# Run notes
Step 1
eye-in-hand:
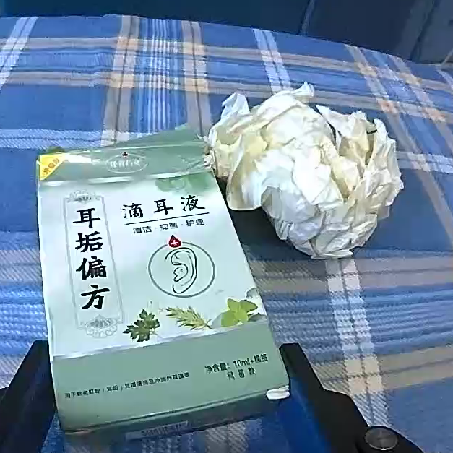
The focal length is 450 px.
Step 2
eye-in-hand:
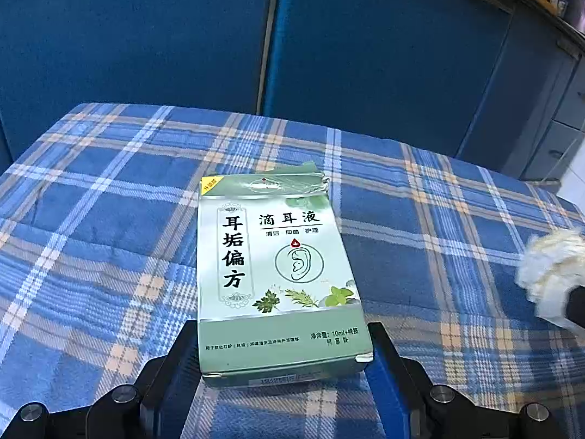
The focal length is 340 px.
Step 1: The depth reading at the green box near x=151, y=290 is 11.5 centimeters.
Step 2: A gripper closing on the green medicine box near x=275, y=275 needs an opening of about 5.5 centimeters.
